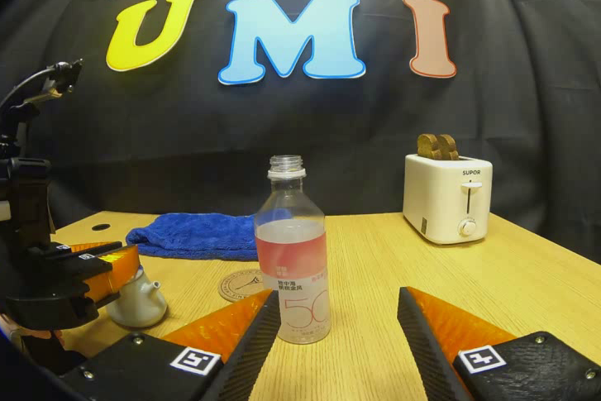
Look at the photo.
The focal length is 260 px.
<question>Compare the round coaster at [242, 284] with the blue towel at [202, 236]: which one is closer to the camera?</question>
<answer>The round coaster, I think.</answer>
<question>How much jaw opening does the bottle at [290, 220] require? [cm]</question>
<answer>I'd say 5.0 cm.</answer>
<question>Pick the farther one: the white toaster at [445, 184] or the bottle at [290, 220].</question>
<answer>The white toaster lies farther out.</answer>
